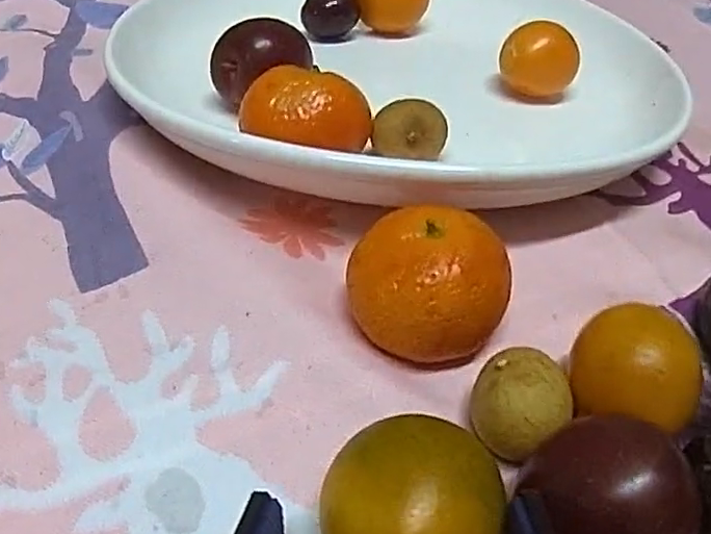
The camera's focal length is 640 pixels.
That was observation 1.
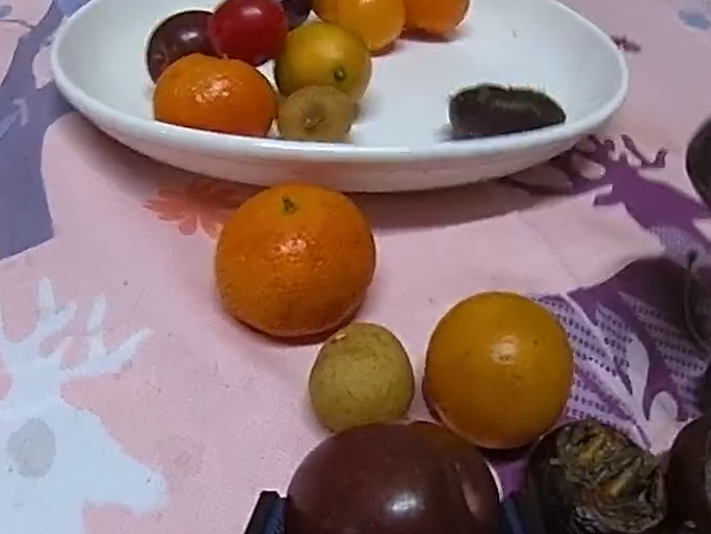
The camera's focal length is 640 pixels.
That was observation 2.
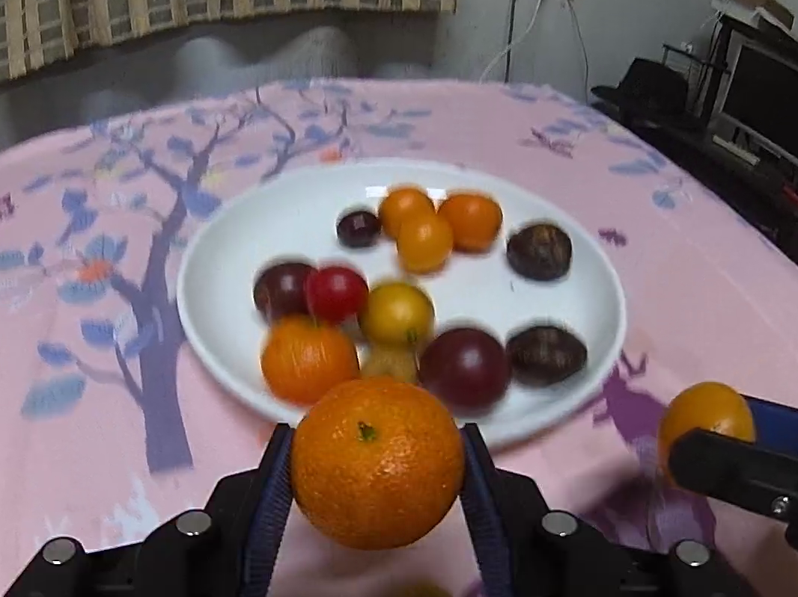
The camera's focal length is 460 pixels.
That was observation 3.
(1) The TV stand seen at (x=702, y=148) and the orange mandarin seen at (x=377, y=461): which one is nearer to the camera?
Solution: The orange mandarin.
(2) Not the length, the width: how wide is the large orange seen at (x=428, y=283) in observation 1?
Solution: Approx. 4.4 cm.
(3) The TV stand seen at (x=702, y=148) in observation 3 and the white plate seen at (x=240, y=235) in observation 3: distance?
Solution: Approx. 108.6 cm.
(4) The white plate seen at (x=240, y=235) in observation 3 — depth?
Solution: Approx. 28.9 cm.
